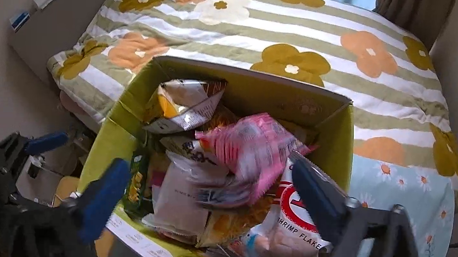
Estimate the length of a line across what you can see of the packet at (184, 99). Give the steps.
Physical size: about 6.0 cm
Edge pixels: (184, 130), (185, 79)
Size in pixels = sqrt((185 - 184)^2 + (130 - 79)^2) = 51 px
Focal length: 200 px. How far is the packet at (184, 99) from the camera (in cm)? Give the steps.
Depth = focal length * physical size / size in pixels = 200 * 6.0 / 51 = 23.5 cm
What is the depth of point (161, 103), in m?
0.22
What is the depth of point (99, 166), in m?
0.21
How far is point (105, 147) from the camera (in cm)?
21.9
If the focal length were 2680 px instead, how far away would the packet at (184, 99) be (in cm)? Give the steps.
Depth = focal length * physical size / size in pixels = 2680 * 6.0 / 51 = 315.3 cm
